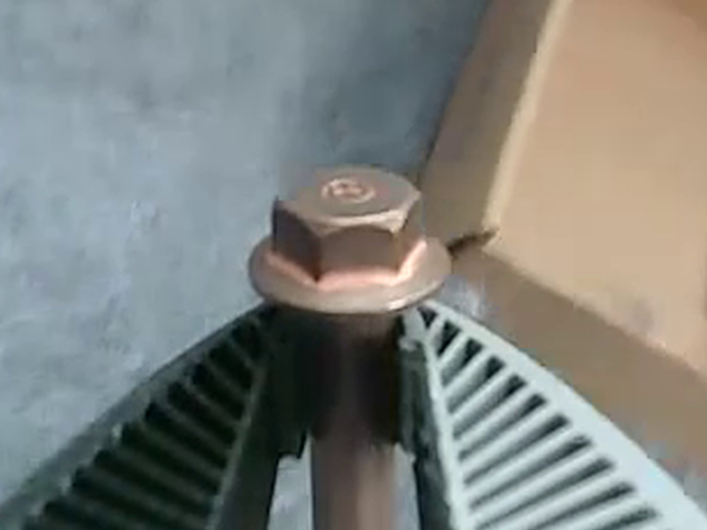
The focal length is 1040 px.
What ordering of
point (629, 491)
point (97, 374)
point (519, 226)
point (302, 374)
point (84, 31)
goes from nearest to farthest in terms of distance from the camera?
1. point (629, 491)
2. point (302, 374)
3. point (97, 374)
4. point (84, 31)
5. point (519, 226)

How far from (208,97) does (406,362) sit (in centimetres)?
17.7

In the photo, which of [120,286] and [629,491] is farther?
[120,286]

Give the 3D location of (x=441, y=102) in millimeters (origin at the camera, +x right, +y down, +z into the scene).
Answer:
(26, -49, 309)

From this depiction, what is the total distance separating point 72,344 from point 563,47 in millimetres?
180

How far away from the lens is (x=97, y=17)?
0.892ft

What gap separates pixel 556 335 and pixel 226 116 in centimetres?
10.4

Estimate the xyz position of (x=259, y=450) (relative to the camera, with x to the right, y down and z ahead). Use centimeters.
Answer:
(-1.0, 1.9, 10.9)

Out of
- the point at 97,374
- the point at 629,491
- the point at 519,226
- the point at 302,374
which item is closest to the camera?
the point at 629,491

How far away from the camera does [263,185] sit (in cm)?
27.6

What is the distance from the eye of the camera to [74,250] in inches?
9.85

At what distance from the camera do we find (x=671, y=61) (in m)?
0.348

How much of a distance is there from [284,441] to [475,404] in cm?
2.4

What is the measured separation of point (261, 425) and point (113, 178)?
0.532 feet

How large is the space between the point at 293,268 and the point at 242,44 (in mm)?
183

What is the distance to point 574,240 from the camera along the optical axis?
1.009 feet

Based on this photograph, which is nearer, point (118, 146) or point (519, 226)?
point (118, 146)

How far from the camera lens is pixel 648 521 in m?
0.091

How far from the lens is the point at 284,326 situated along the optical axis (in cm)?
12.0

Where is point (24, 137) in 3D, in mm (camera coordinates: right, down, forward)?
(-80, -31, 254)

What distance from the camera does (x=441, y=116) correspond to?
307 mm

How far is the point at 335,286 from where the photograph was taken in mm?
113

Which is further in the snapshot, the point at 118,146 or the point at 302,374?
the point at 118,146
